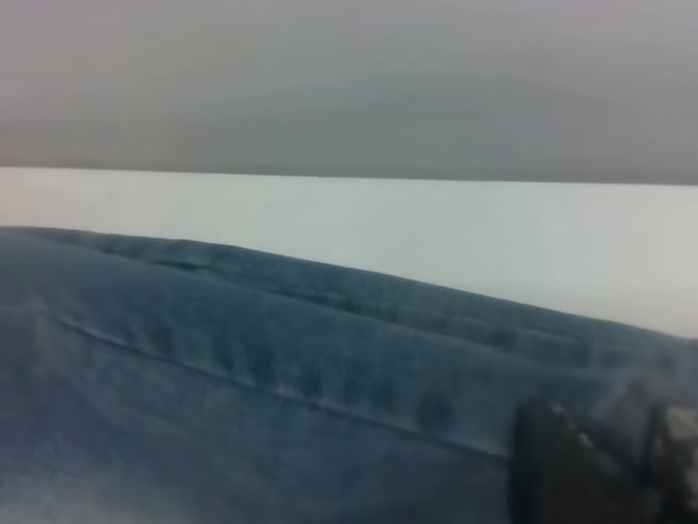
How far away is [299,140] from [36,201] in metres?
0.161

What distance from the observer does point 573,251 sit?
12.31 inches

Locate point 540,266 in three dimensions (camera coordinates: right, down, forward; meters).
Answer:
(0.092, 0.000, 0.311)

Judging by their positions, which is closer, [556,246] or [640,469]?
[640,469]

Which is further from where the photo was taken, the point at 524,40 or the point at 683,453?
the point at 524,40

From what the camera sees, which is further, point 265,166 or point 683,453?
point 265,166

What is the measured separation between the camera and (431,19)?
307mm

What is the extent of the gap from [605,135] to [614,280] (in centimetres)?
8.8

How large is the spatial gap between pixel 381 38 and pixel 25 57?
0.650ft

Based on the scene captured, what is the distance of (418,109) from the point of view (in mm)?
352

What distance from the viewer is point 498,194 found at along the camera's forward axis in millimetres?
347

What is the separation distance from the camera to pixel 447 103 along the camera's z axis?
0.345 metres

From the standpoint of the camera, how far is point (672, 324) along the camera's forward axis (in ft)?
0.928

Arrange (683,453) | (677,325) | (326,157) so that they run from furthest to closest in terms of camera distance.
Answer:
(326,157) > (677,325) > (683,453)

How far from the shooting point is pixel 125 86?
0.373m

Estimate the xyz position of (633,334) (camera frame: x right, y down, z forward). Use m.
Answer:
(0.122, 0.028, 0.283)

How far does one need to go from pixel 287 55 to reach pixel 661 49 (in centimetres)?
17.6

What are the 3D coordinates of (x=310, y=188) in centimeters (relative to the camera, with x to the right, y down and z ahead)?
(-1.9, -4.5, 37.2)

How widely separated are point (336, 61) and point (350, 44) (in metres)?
0.013

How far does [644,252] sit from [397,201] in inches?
4.80

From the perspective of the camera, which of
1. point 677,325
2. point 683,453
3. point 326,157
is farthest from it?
point 326,157

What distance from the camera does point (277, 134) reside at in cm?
38.2

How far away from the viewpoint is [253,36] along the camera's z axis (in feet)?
1.087
